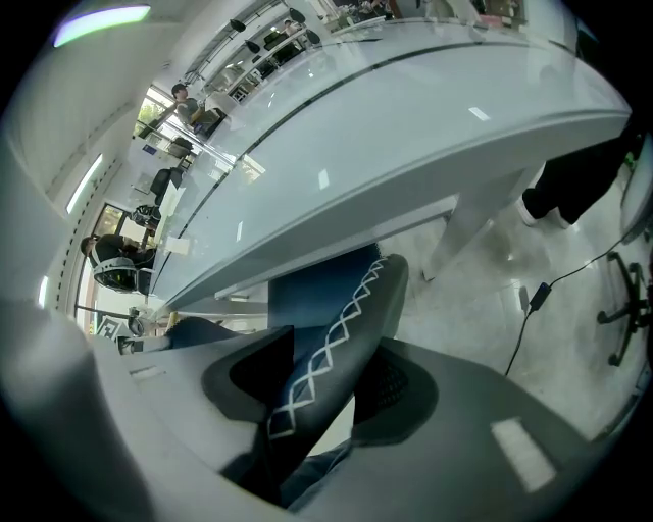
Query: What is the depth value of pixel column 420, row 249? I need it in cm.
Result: 69.2
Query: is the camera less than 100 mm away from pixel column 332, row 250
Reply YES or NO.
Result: NO.
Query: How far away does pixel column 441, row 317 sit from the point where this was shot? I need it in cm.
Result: 58.2
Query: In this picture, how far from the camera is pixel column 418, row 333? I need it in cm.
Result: 61.4
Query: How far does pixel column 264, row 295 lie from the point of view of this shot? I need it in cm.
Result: 117.5
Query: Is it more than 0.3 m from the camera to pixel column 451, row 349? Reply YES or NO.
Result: YES.
